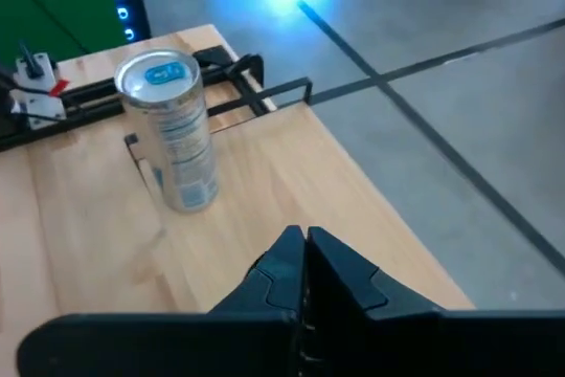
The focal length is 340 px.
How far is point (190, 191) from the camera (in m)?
0.28
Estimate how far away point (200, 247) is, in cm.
29.2
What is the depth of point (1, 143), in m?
0.51
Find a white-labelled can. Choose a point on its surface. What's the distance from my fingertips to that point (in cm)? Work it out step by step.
Where the fingertips would meet: at (312, 243), depth ≈ 10.9 cm
White-labelled can: at (157, 76), depth ≈ 21.3 cm
Ahead = object depth - fingertip depth = 21.3 - 10.9 = 10.4 cm
Right of the fingertips ≈ -8.7 cm
Down from the fingertips ≈ -8.7 cm
Total distance = sqrt(ahead^2 + right^2 + down^2) = sqrt(10.4^2 + (-8.7)^2 + (-8.7)^2) = 16.1 cm
